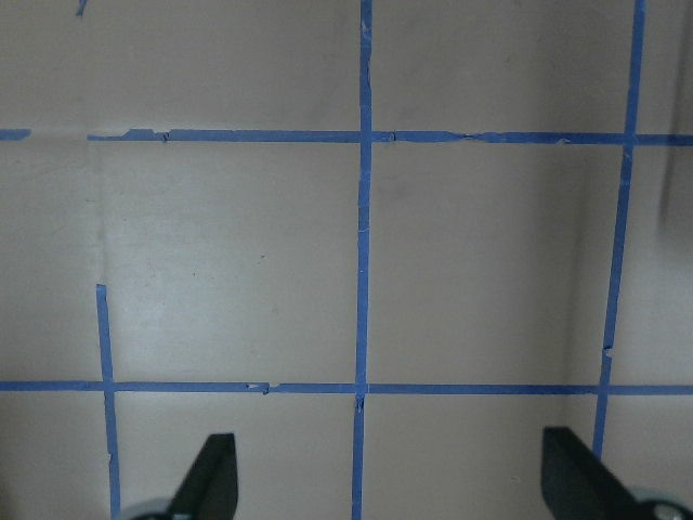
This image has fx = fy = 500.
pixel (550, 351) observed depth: 0.487 metres.
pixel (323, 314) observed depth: 0.479 metres.
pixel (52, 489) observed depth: 0.508 metres.
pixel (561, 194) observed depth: 0.461 metres.
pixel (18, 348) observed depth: 0.482 metres.
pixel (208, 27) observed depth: 0.435 metres.
